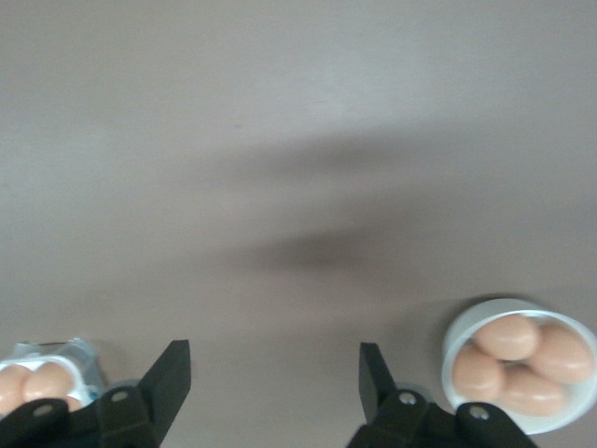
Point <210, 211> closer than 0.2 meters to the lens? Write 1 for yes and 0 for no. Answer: 0
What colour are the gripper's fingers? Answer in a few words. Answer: Black
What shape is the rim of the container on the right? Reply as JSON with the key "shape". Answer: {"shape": "round"}
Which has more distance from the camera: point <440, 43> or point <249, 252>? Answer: point <249, 252>
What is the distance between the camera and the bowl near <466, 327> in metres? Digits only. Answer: 0.299
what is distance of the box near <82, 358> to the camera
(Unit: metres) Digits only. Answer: 0.384
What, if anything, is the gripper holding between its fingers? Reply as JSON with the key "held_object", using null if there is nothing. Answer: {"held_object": null}
